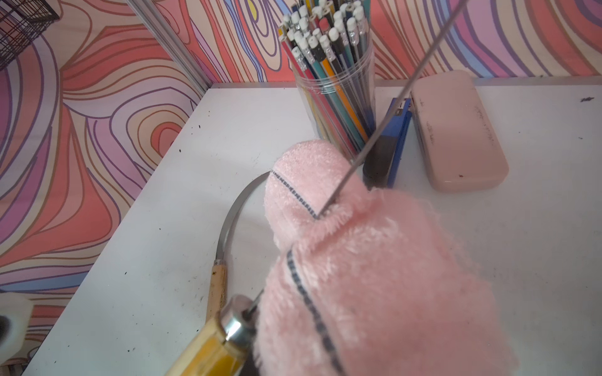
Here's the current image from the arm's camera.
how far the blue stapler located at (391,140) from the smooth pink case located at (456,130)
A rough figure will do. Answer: Around 8 cm, point to point.
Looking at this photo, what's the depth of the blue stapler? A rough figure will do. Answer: Approximately 26 cm.
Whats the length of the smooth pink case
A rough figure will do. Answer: Roughly 16 cm at its longest.
